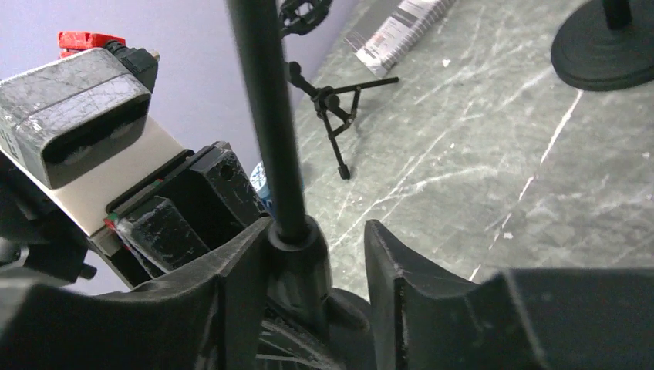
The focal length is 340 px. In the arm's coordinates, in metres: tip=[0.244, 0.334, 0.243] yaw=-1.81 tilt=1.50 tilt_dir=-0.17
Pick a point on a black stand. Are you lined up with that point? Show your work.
Black stand: pixel (602, 45)
Going straight down, the gripper lands at: (516, 314)
Error right in the image ≈ 0.147 m
Error up in the image ≈ 0.207 m
Image right, in the arm's axes = (cos(yaw), sin(yaw)) = (cos(-1.81), sin(-1.81)) = (-0.237, -0.972)
Image up, in the arm's axes = (-sin(yaw), cos(yaw)) = (0.972, -0.237)
Move = error right × image right + error up × image up = 0.147 × (-0.237, -0.972) + 0.207 × (0.972, -0.237) = (0.166, -0.192) m
New position = tip + move = (0.244, 0.334) + (0.166, -0.192) = (0.410, 0.142) m
Length of the move = √(0.166² + (-0.192)²) = 0.254 m
Lined up (within 0.02 m)? 0.254 ≥ 0.02, so no
